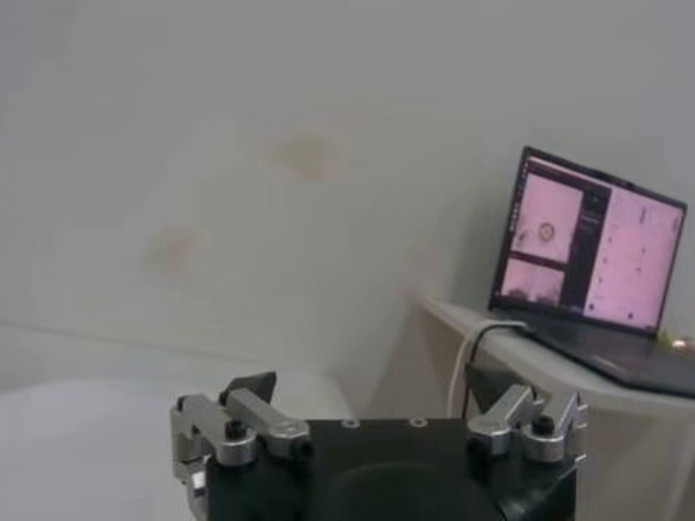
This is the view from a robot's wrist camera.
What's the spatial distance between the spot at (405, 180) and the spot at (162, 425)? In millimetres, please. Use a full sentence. Measured point to point, the spot at (405, 180) and the spot at (162, 425) are 476 mm apart.
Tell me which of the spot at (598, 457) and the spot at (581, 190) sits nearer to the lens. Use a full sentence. In this photo, of the spot at (598, 457) and the spot at (581, 190), the one closer to the camera is the spot at (581, 190).
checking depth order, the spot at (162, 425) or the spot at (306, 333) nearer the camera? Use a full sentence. In this photo, of the spot at (162, 425) and the spot at (306, 333), the one closer to the camera is the spot at (162, 425).
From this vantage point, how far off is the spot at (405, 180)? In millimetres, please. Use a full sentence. The spot at (405, 180) appears at a camera distance of 727 mm.
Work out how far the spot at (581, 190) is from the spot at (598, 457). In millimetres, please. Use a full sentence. Measured point to point, the spot at (581, 190) and the spot at (598, 457) are 518 mm apart.
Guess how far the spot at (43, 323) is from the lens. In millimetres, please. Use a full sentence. Looking through the camera, the spot at (43, 323) is about 631 mm away.
